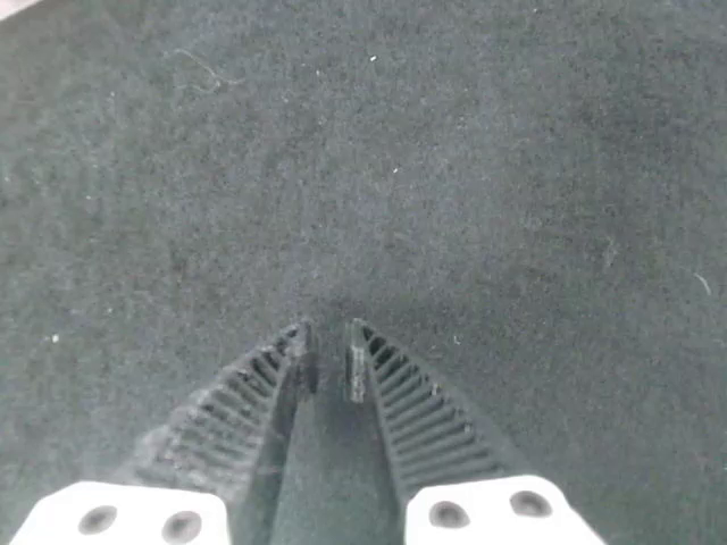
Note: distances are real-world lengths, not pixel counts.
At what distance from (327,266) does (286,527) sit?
73 mm

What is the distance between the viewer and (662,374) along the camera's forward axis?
15.6 centimetres

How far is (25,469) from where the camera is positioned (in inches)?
5.18

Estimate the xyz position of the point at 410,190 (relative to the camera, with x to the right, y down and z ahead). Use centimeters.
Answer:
(1.2, -2.6, 15.9)

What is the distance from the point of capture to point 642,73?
0.545 ft

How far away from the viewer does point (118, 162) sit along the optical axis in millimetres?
154

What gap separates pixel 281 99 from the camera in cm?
15.8

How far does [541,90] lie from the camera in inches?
6.43

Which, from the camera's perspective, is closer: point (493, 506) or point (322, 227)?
point (493, 506)

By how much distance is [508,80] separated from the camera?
16.3 centimetres

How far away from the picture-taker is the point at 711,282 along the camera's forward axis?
160mm

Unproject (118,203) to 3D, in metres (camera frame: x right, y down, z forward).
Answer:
(-0.075, -0.021, 0.153)

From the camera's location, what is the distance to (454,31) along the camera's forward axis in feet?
0.534

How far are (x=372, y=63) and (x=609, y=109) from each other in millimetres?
77

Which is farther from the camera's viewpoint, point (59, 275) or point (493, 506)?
point (59, 275)

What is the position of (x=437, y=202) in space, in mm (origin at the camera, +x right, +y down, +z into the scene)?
(21, -22, 158)

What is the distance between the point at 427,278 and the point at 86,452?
10.4cm

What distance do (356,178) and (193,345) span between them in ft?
0.224

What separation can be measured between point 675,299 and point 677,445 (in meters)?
0.044

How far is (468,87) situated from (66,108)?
12.2cm
